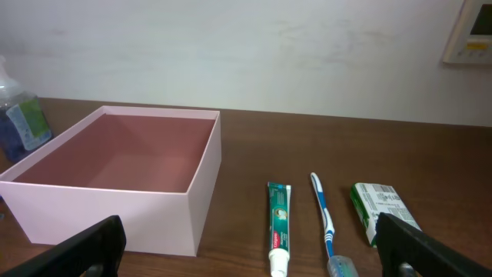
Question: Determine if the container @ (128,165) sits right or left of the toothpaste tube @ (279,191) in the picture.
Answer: left

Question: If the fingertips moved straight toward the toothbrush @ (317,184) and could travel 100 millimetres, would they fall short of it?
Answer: yes

